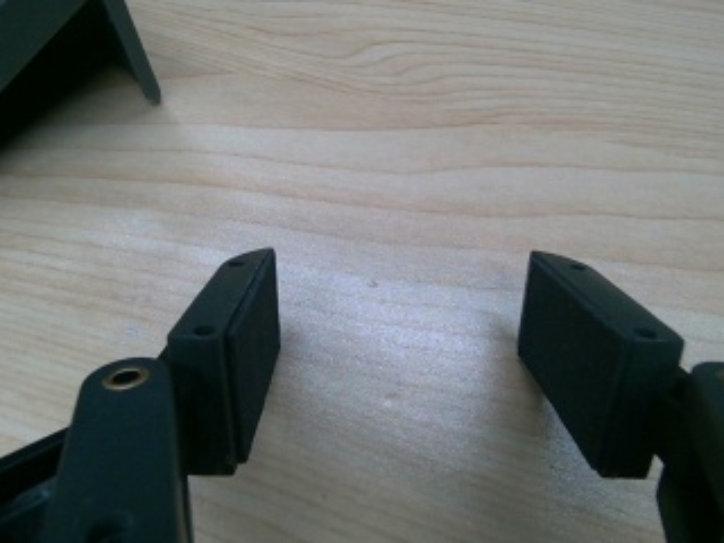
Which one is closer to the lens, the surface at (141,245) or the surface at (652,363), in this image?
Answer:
The surface at (652,363).
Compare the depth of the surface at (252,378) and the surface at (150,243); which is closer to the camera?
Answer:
The surface at (252,378).
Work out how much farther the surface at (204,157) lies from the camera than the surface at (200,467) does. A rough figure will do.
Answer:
Approx. 7 centimetres.
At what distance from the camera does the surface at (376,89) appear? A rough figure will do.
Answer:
Approx. 15 centimetres.
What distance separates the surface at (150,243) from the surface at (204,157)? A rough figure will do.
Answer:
Approx. 3 centimetres.
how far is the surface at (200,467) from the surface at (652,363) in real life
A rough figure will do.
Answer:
Approx. 6 centimetres.
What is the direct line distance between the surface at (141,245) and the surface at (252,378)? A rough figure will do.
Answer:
Approx. 7 centimetres.
